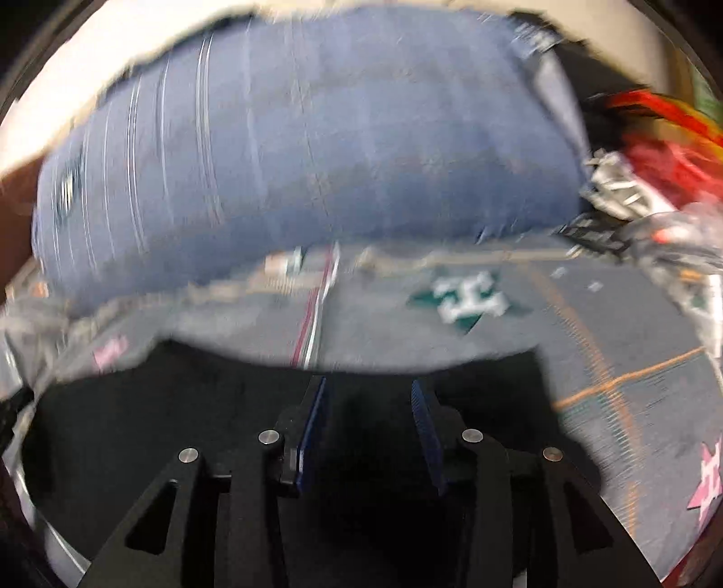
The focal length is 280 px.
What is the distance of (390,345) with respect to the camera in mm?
213

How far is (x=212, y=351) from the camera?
0.732 ft

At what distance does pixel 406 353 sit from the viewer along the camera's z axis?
205mm

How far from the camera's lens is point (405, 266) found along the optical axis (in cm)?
30.3

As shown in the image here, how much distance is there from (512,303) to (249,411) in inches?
9.21

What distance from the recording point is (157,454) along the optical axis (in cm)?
13.3

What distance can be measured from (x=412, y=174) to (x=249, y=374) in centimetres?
31.1

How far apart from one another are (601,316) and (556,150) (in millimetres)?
314

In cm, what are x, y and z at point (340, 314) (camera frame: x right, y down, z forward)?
(-2.5, 0.2, 24.7)

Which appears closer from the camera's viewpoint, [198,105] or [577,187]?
[198,105]

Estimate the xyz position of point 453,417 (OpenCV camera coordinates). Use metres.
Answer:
(0.030, 0.036, 0.088)

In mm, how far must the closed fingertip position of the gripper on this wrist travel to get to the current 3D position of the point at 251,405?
96

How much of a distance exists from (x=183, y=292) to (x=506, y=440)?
0.435m

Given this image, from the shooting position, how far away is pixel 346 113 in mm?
306

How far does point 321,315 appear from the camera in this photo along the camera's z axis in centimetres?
24.9

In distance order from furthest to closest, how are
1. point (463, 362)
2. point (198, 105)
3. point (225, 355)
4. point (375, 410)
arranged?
point (198, 105) → point (225, 355) → point (463, 362) → point (375, 410)

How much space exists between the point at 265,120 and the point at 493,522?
0.442 m

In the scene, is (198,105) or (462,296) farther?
(198,105)

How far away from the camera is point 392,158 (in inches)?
12.99

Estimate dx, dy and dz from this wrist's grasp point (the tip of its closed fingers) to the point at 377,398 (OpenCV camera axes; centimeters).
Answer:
(0.4, 1.7, 3.9)

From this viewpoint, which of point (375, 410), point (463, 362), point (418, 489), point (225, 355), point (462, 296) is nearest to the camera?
point (418, 489)

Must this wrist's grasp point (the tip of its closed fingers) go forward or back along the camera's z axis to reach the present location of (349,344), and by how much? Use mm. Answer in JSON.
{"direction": "forward", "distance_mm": 89}

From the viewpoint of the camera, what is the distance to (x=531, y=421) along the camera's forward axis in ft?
0.437

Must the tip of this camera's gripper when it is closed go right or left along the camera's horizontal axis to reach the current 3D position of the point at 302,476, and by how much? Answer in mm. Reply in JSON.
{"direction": "left", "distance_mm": 19}

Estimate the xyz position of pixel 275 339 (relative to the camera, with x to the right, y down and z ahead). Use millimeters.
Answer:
(-82, 24, 236)

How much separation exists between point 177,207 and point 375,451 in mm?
423
